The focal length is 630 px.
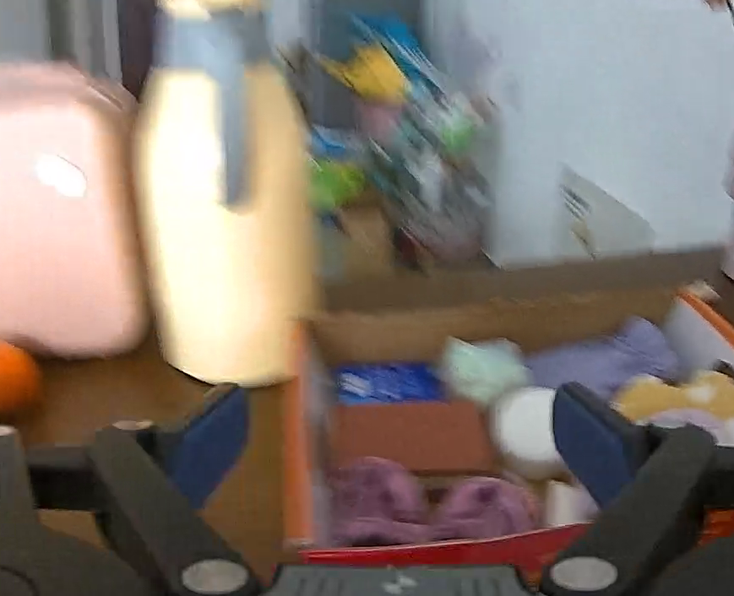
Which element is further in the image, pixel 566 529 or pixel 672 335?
pixel 672 335

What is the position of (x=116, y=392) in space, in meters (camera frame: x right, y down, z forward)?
(-0.214, 0.084, 0.510)

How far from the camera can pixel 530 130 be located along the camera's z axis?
182.5 centimetres

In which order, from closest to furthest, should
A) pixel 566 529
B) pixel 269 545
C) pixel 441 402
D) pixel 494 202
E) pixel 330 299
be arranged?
1. pixel 566 529
2. pixel 269 545
3. pixel 441 402
4. pixel 330 299
5. pixel 494 202

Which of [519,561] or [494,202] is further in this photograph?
[494,202]

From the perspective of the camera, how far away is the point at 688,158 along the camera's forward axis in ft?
3.595

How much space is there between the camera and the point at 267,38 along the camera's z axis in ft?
1.482

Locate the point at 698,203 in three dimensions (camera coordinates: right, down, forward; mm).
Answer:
(631, -171, 1077)

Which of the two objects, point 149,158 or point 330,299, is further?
point 330,299

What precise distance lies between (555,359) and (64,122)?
42.7 cm

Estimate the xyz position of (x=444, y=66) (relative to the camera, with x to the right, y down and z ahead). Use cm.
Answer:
(33.6, -101.1, 262.3)

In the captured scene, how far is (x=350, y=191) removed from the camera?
256.5 cm

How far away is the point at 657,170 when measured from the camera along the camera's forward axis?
120.6 centimetres

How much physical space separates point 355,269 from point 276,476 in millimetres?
1865

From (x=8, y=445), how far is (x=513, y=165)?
6.651ft

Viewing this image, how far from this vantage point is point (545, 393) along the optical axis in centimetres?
42.1

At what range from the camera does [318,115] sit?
122.41 inches

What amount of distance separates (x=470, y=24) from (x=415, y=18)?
29.71 inches

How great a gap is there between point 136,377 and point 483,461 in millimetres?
309

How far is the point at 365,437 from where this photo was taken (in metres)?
0.411

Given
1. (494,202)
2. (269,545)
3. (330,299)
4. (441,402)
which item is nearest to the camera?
(269,545)

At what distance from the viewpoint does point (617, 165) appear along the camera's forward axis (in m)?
1.362

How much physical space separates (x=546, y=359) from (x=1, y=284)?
461mm
